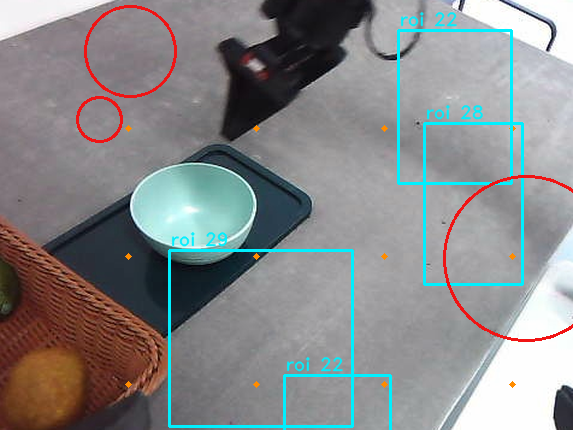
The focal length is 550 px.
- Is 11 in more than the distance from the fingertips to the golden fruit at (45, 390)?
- No
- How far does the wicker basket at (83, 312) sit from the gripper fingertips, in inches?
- About 16.2 in
